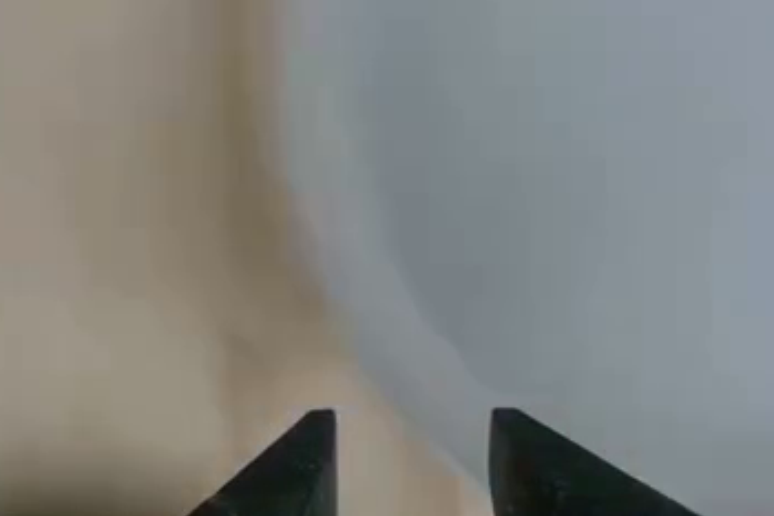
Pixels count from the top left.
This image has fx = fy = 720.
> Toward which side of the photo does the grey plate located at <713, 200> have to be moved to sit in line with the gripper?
Left
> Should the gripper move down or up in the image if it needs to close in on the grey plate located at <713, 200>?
Up
